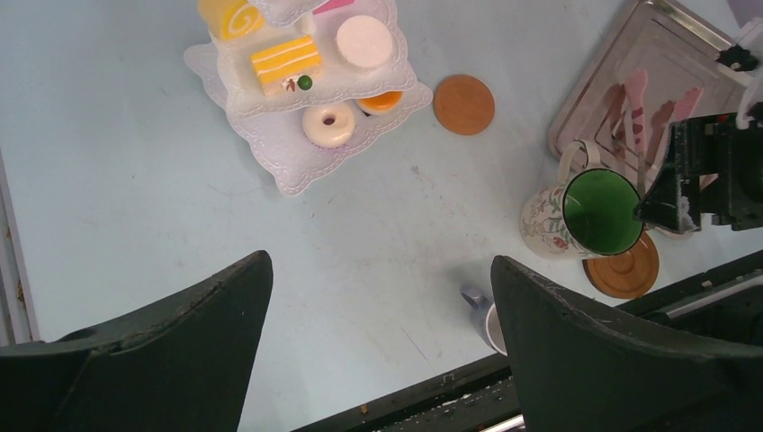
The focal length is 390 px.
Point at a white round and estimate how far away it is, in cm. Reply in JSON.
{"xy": [364, 40], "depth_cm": 39.0}
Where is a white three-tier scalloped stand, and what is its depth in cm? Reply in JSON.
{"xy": [288, 171], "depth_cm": 50.0}
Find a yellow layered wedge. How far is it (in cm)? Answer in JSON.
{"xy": [284, 61], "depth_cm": 37.3}
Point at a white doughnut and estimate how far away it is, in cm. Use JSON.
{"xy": [328, 124], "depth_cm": 51.3}
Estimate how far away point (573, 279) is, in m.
0.539
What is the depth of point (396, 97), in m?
0.514
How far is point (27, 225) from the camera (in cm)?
47.1
